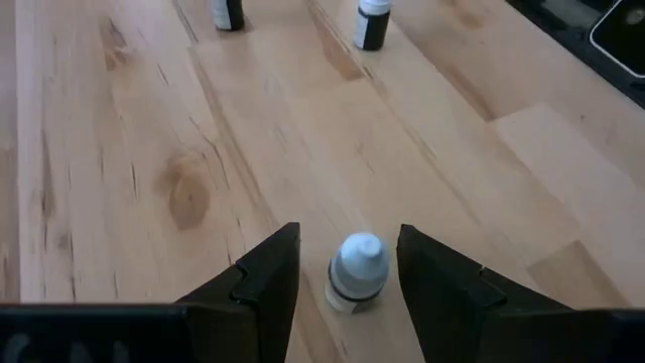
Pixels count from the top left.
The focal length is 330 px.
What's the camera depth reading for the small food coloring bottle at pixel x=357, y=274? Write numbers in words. ninety-four millimetres
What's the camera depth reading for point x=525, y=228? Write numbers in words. one hundred fifty-three millimetres
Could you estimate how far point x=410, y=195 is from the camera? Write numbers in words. one hundred sixty millimetres
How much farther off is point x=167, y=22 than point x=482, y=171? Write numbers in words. forty-two millimetres
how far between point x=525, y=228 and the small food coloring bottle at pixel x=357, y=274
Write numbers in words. one hundred four millimetres
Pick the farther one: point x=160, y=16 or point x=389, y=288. point x=160, y=16
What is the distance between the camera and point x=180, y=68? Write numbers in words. one hundred ninety-three millimetres
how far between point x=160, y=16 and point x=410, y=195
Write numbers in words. one hundred ninety-eight millimetres
